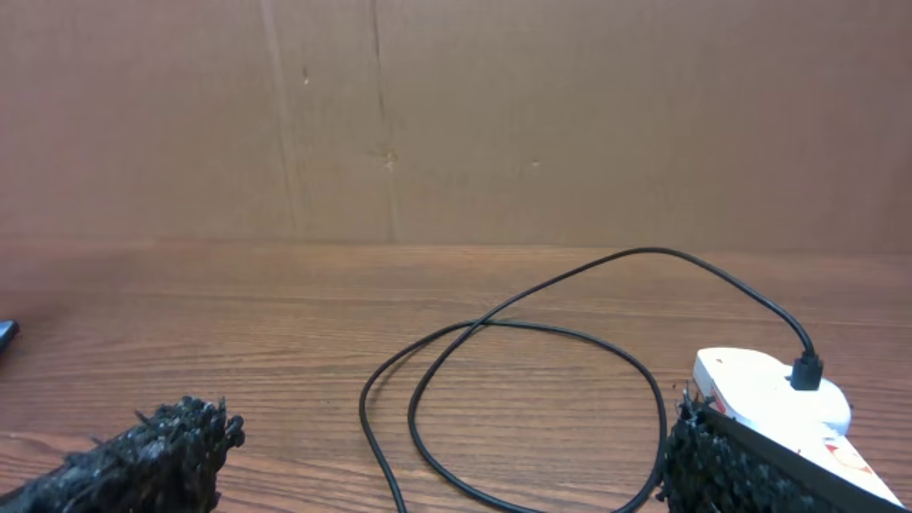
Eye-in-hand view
**Question:** Is the socket at column 777, row 402 right of the gripper or left of it?
**Answer:** Right

**Question:** What's the distance to the socket at column 777, row 402 from the camera position? Round it.
**Answer:** 11 inches

